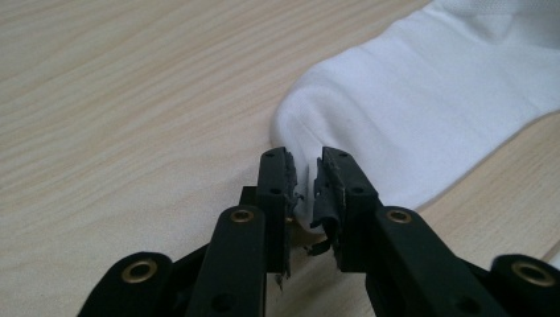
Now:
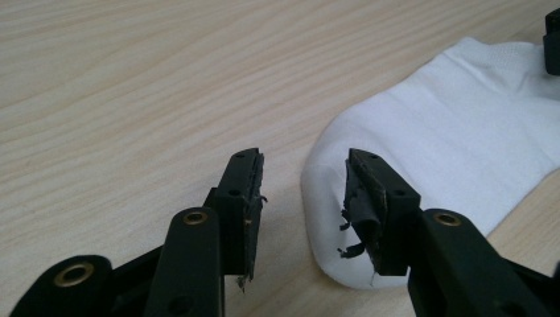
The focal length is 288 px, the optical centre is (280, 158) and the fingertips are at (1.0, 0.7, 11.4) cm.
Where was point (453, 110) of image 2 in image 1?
[429, 61]
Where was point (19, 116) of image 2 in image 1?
out of view
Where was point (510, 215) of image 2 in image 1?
[485, 162]
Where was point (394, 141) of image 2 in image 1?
[363, 94]
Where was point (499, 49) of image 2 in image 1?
out of view
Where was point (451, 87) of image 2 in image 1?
[428, 39]
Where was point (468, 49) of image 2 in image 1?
[448, 1]
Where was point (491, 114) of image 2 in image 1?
[472, 63]
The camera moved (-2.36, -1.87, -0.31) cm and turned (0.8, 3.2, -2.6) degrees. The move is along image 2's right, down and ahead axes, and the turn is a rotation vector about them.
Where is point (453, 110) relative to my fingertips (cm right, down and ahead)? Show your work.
In image 1: (429, 61)
Lens distortion: small
Without the rotation = (429, 61) rotated by (-0.8, -3.2, 2.6) degrees = (413, 74)
Parallax in x = 413 - 453 = -40 px
Pixels from centre = 413 - 280 = 133 px
Depth = (focal length * move right - pixels from centre * move ahead) / parallax = (288 * (-2.36) - 133 * (-0.31)) / (-40) = (-679.68 - (-41.23)) / (-40) = -638.45 / (-40) = 16.0 cm
Right of the camera = (x - centre x) * depth / focal length = (453 - 280) * 16.0 / 288 = 9.6 cm
Down from the camera = (y - centre y) * depth / focal length = (110 - 158) * 16.0 / 288 = -2.7 cm
Offset = (right, down, depth) - fingertips = (9.6, -2.7, 16.0) - (1.0, 0.7, 11.4) = (8.6, -3.4, 4.6) cm
Between the fingers? no
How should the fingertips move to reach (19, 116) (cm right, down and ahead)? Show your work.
In image 1: out of view, so can't triangulate
Estimated depth ~ 13.1 cm
Right of the camera = (x - centre x) * depth / focal length = (19 - 280) * 13.1 / 288 = -11.9 cm
Down from the camera = (y - centre y) * depth / focal length = (116 - 158) * 13.1 / 288 = -1.9 cm
Offset = (right, down, depth) - fingertips = (-11.9, -1.9, 13.1) - (1.0, 0.7, 11.4) = (-12.9, -2.6, 1.7) cm
Between the fingers? no
